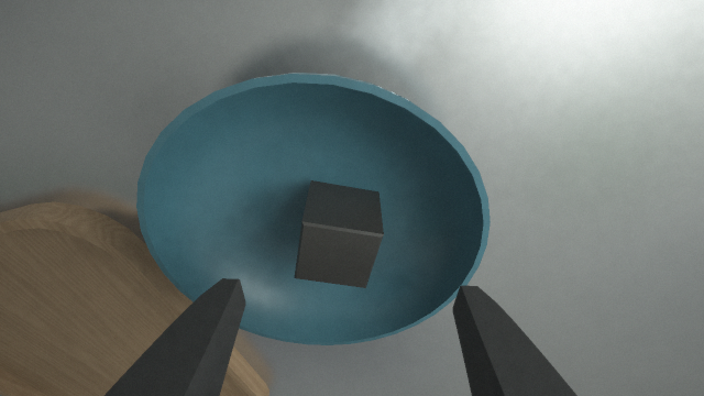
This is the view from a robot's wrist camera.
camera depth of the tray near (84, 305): 24.7 cm.
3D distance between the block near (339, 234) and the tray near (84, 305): 23.0 cm.
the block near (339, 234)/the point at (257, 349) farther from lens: The point at (257, 349).
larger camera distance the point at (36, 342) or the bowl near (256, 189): The point at (36, 342).
